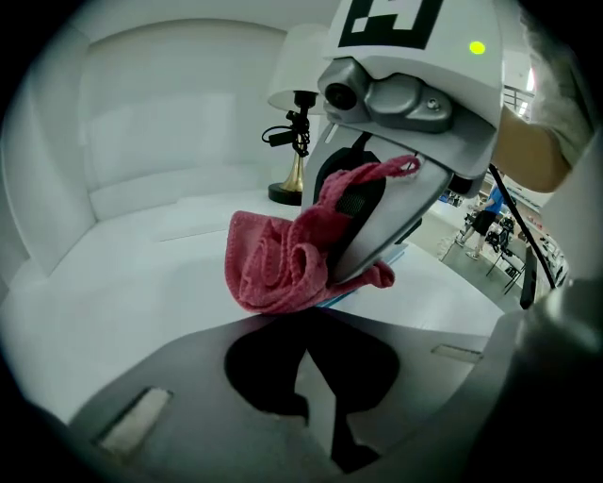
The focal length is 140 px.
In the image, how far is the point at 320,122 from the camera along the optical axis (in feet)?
1.204

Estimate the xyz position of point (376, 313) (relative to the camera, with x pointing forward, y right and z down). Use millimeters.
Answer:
(111, 66, 66)

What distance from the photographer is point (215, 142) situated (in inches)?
11.40

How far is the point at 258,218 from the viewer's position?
4.08 inches

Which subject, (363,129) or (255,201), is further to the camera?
(255,201)

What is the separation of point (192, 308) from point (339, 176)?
0.144 m

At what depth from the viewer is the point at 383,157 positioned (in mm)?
80

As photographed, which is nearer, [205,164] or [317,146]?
[317,146]

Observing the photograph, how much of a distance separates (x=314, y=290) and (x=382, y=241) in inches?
2.13

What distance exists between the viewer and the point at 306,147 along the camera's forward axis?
0.279 meters

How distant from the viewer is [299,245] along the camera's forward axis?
89 millimetres

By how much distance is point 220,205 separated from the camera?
0.852 feet

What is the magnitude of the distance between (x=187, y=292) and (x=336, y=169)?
0.169 meters

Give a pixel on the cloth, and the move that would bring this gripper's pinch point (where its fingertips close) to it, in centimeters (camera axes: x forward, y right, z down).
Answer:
(278,264), offset (-1.4, -2.5, -3.7)

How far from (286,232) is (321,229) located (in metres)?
0.024

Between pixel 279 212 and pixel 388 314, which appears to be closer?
pixel 388 314

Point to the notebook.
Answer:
(340, 294)

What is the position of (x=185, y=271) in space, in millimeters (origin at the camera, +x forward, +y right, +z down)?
(120, -121, 32)

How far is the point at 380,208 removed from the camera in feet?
0.267
